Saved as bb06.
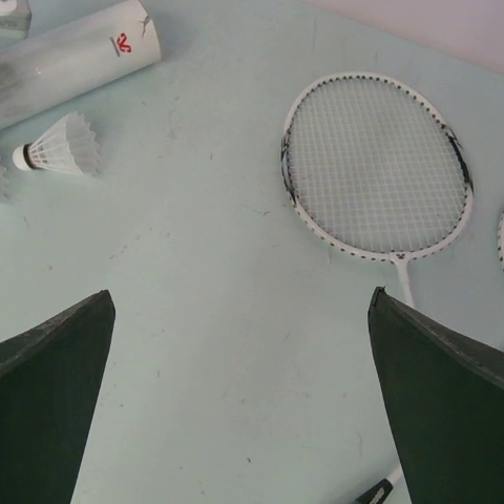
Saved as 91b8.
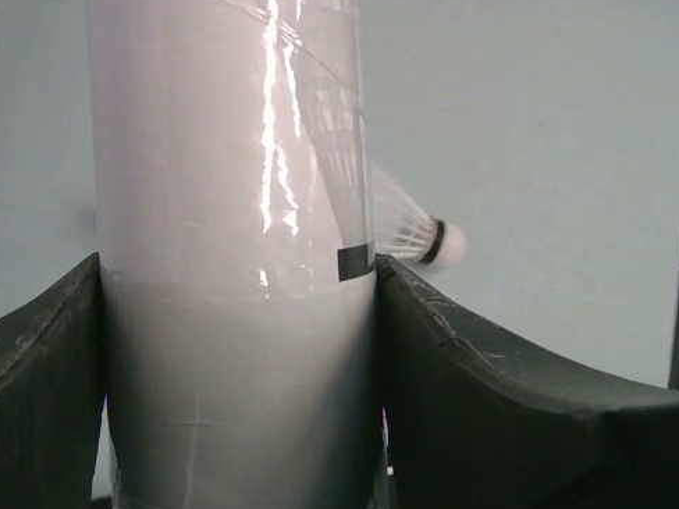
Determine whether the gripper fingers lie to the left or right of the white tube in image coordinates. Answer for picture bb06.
right
